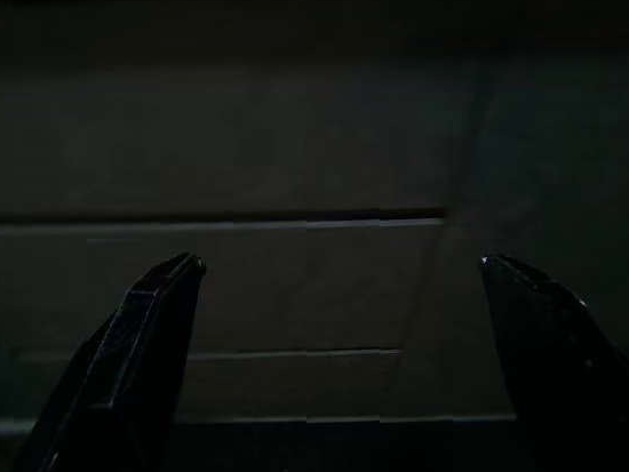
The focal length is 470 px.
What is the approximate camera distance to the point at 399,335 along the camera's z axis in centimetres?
52.1

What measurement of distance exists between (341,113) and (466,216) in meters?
0.14

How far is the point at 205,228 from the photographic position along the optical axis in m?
0.36

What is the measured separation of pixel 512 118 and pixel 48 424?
295 mm

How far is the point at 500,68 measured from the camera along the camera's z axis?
0.852 feet

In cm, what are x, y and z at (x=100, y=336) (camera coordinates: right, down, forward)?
(-3.5, 1.6, 7.6)

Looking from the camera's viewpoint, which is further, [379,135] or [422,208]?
[422,208]

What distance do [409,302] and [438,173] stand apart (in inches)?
6.92

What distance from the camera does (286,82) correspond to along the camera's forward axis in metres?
0.26

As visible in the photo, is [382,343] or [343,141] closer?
[343,141]

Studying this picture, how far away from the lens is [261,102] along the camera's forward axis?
27.4 cm

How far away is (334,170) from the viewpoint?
1.055 ft

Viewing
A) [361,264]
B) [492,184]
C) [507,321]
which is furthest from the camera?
[361,264]

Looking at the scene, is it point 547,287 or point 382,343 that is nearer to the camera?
point 547,287

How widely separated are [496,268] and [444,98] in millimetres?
198

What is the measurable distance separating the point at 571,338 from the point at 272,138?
0.24 m

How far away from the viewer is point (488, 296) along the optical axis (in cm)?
10.8

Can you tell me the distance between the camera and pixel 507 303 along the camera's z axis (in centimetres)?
9.8

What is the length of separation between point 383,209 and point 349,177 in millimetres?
45

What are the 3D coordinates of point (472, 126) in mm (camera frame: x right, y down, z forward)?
(100, -70, 294)

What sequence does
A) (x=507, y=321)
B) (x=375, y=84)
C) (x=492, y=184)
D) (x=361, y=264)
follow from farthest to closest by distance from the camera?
(x=361, y=264) > (x=492, y=184) > (x=375, y=84) > (x=507, y=321)

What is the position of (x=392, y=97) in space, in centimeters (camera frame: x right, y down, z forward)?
(4.6, -8.2, 27.4)

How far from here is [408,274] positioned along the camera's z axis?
1.403 feet
